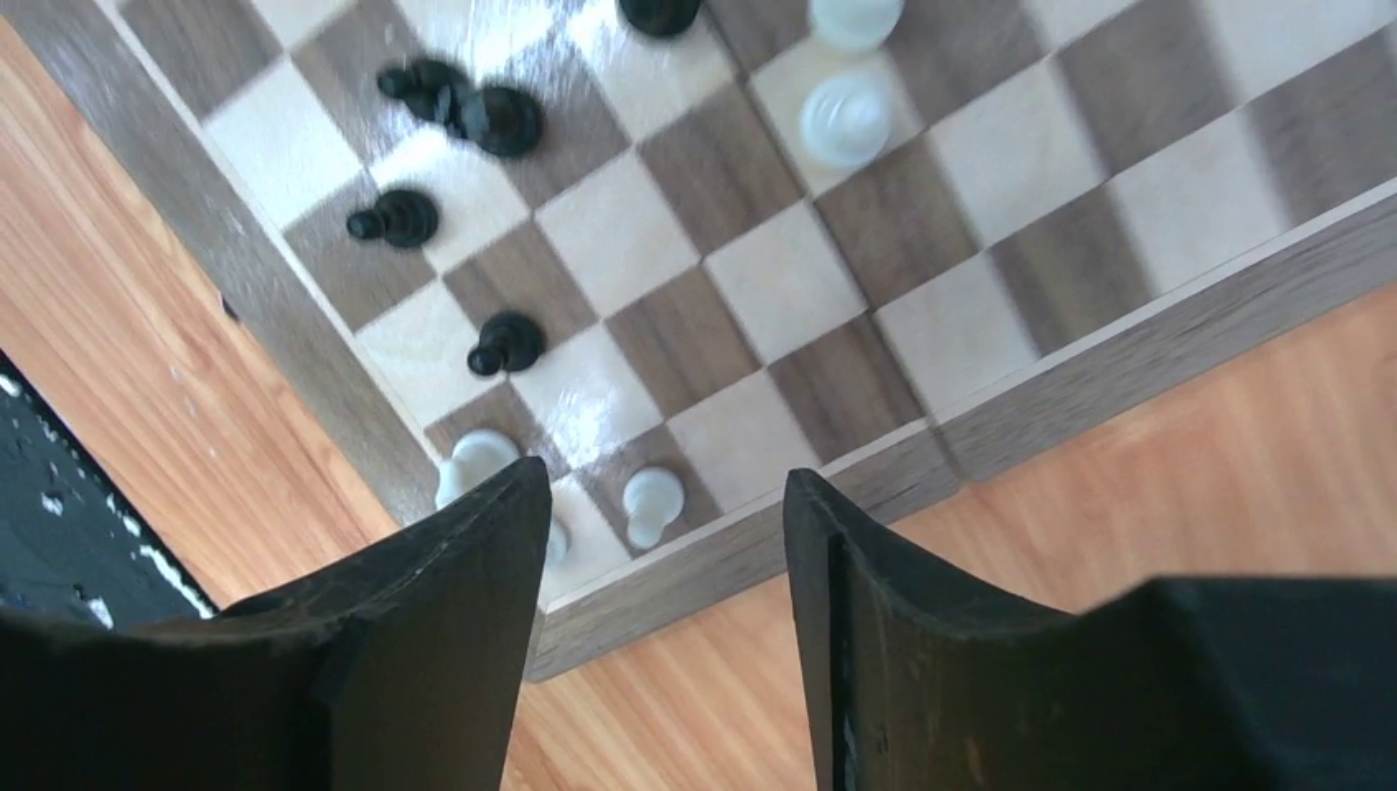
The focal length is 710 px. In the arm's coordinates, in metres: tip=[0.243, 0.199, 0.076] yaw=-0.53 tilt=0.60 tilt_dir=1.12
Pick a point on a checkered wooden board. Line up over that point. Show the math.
Checkered wooden board: at (788, 305)
Where the gripper would land: (677, 422)
Offset right in the image ≈ 0.027 m
Offset up in the image ≈ 0.031 m
Image right, in the arm's axes = (cos(yaw), sin(yaw)) = (cos(-0.53), sin(-0.53)) = (0.863, -0.506)
Image up, in the arm's axes = (-sin(yaw), cos(yaw)) = (0.506, 0.863)
Move = offset right · image right + offset up · image up = 0.027 · (0.863, -0.506) + 0.031 · (0.506, 0.863) = (0.039, 0.013) m
New position = tip + move = (0.243, 0.199) + (0.039, 0.013) = (0.282, 0.212) m
Length of the move = √(0.039² + 0.013²) = 0.041 m
Lined up before the move (within 0.02 m)? 0.041 ≥ 0.02, so no
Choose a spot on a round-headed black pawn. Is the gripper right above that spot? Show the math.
Round-headed black pawn: at (506, 350)
Where the gripper would land: (677, 422)
Offset right in the image ≈ -0.040 m
Offset up in the image ≈ 0.022 m
Image right, in the arm's axes = (cos(yaw), sin(yaw)) = (cos(-0.53), sin(-0.53)) = (0.863, -0.506)
Image up, in the arm's axes = (-sin(yaw), cos(yaw)) = (0.506, 0.863)
Move = offset right · image right + offset up · image up = -0.040 · (0.863, -0.506) + 0.022 · (0.506, 0.863) = (-0.023, 0.039) m
New position = tip + move = (0.243, 0.199) + (-0.023, 0.039) = (0.220, 0.238) m
Length of the move = √((-0.023)² + 0.039²) = 0.045 m
Lined up (within 0.02 m)? 0.045 ≥ 0.02, so no
